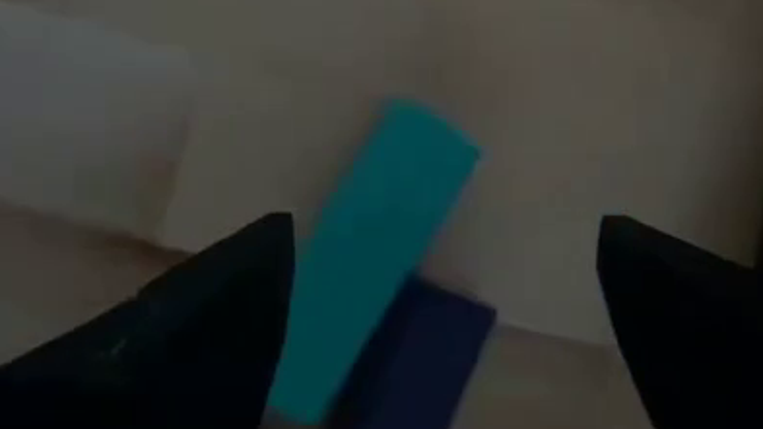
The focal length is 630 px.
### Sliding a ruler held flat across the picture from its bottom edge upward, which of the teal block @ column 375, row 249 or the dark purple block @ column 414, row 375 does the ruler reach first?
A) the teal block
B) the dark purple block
B

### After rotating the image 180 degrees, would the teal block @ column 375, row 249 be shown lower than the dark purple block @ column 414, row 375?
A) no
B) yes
B

